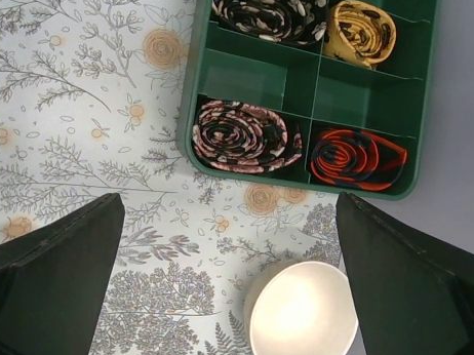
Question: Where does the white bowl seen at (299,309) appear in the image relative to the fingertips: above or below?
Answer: Below.

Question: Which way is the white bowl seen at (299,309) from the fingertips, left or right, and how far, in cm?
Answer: 7.4 right

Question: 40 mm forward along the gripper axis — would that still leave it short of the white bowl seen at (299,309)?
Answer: Yes.

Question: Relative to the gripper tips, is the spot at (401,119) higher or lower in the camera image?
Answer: Higher.

